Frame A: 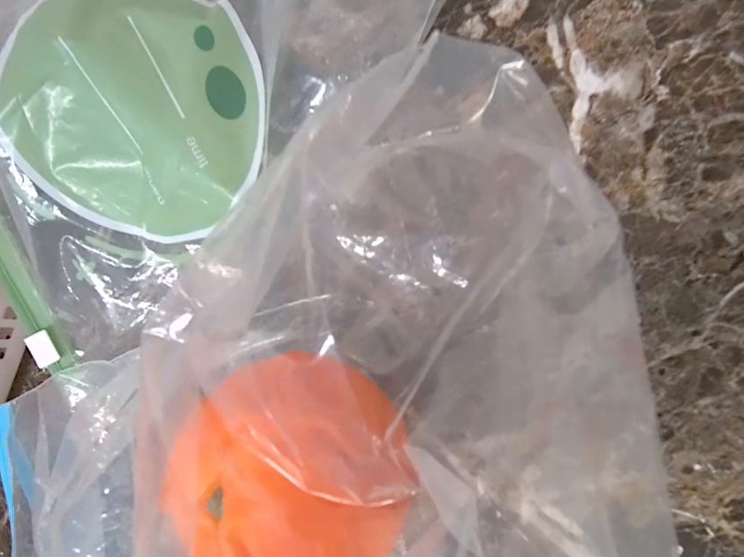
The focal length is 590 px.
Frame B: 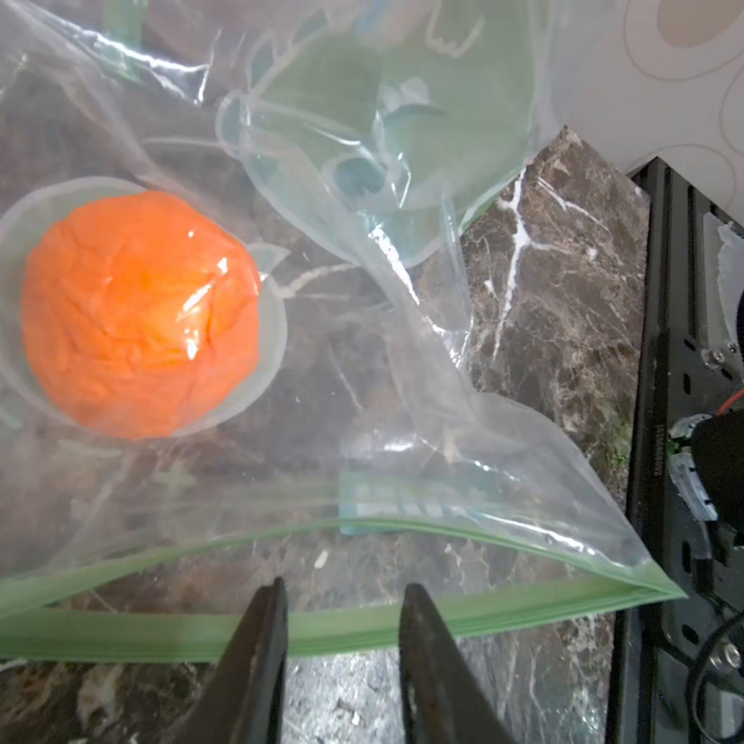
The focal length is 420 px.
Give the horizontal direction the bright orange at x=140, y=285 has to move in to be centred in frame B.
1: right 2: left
1
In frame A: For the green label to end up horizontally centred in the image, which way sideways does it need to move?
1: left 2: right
2
